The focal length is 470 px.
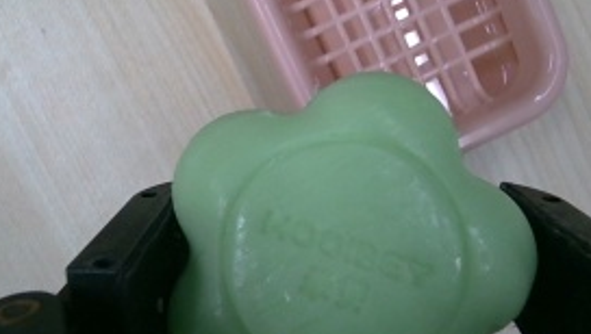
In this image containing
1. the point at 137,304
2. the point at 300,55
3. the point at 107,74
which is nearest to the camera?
the point at 137,304

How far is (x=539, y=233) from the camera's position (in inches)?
3.23

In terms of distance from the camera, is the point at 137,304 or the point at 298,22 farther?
the point at 298,22

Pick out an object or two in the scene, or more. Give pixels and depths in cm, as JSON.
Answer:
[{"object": "green flower-shaped soap bar", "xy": [353, 263], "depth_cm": 7.0}, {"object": "pink dish", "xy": [507, 87], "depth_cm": 15.7}]

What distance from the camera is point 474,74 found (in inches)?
6.30

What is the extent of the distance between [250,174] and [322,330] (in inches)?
1.03

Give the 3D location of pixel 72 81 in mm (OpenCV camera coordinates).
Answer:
(-81, -31, 172)

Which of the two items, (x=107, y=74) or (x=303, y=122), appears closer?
(x=303, y=122)

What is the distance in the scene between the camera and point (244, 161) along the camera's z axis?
7.5 cm

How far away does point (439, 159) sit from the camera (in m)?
0.073

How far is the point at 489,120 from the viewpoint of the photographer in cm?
14.6

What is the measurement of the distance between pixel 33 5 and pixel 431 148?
0.160 meters

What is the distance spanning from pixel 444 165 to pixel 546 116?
13.1 cm

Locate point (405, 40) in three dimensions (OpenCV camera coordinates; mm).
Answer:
(37, -43, 161)

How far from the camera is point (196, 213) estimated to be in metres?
0.076

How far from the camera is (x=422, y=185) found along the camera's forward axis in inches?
2.77

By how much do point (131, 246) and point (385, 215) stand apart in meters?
0.038

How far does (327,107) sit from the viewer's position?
0.076 meters
